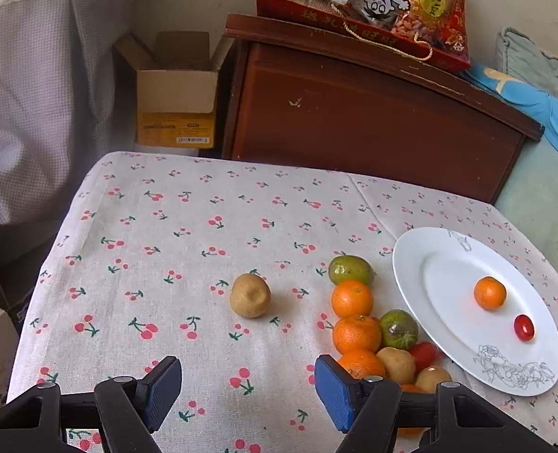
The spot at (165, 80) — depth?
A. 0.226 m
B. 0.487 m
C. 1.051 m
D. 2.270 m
B.
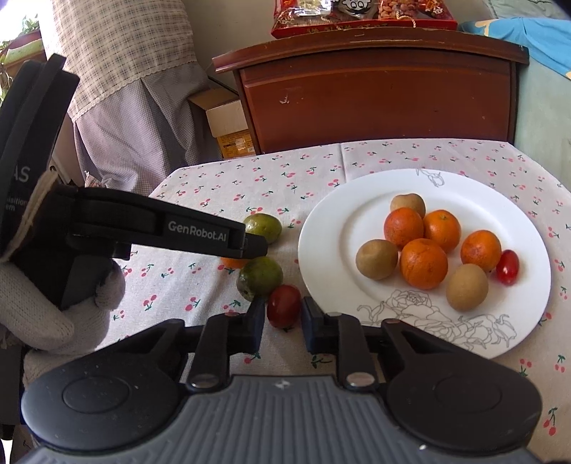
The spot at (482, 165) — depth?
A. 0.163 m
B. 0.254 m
B.
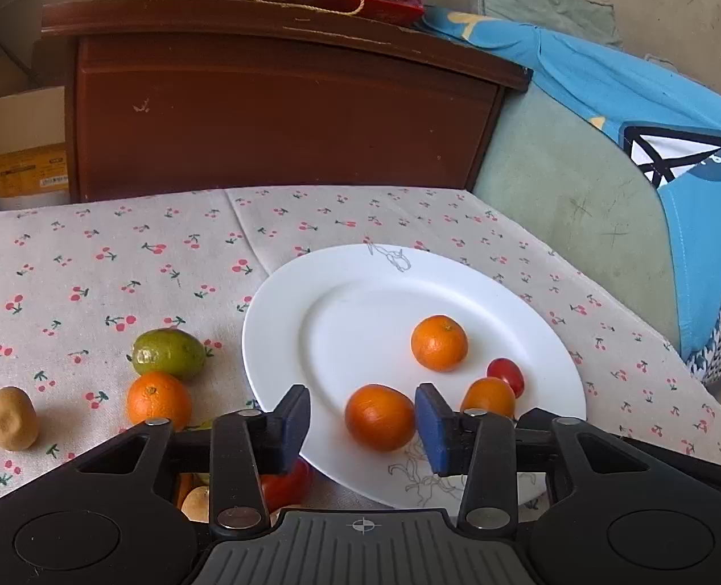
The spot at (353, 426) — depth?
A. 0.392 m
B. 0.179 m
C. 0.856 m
B.
